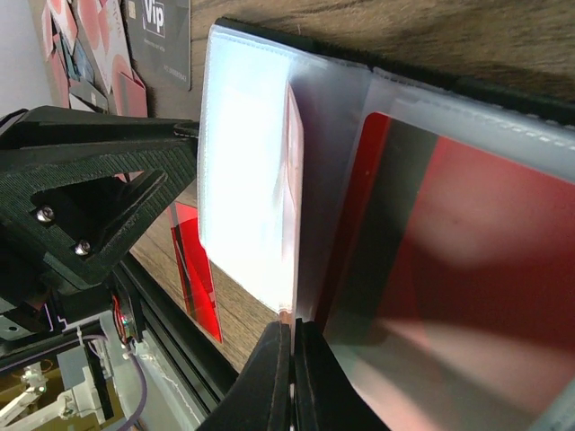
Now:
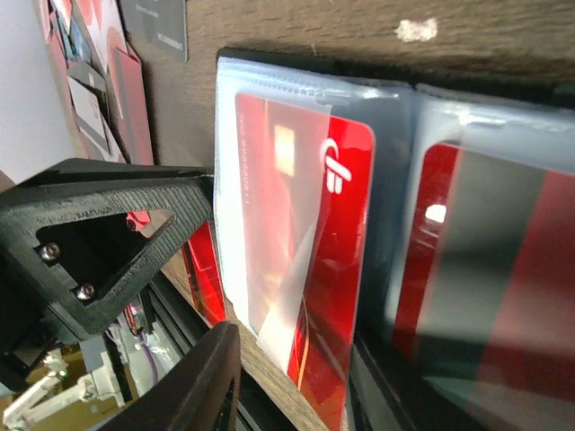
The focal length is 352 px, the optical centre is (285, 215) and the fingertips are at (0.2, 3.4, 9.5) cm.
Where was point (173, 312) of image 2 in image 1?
[165, 319]
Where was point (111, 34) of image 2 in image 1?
[118, 61]
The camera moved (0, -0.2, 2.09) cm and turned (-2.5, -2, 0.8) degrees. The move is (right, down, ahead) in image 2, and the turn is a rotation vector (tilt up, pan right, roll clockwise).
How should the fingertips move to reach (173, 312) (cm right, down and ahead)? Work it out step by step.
Same point in image 1: (165, 319)
Lens distortion: small
Corrected for the turn = (165, 319) rotated by (2.5, 2, -0.8) degrees = (181, 303)
Parallax in y = 303 - 312 = -9 px, too small to triangulate
Depth: about 29.7 cm
Right of the camera = (x - centre x) * depth / focal length = (173 - 285) * 29.7 / 352 = -9.5 cm
Down from the camera = (y - centre y) * depth / focal length = (312 - 215) * 29.7 / 352 = 8.2 cm
From the fingertips = (right, down, depth) - fingertips = (-9.5, 8.2, 29.7) - (0.2, 3.4, 9.5) = (-9.7, 4.8, 20.2) cm
Between the fingers? no
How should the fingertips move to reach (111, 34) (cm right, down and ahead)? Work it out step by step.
Same point in image 1: (118, 61)
Lens distortion: small
Corrected for the turn = (118, 61) rotated by (2.5, 2, -0.8) degrees = (127, 47)
Parallax in x = 127 - 111 = 16 px
Pixels from centre = 127 - 285 = -158 px
Depth = (focal length * move right - pixels from centre * move ahead) / parallax = (352 * 0 - (-158) * 2.09) / 16 = (0 - (-330.22)) / 16 = 330.22 / 16 = 20.6 cm
Right of the camera: about -10.3 cm
Down from the camera: about -10.8 cm
From the fingertips = (right, down, depth) - fingertips = (-10.3, -10.8, 20.6) - (0.2, 3.4, 9.5) = (-10.5, -14.2, 11.1) cm
Between the fingers? no
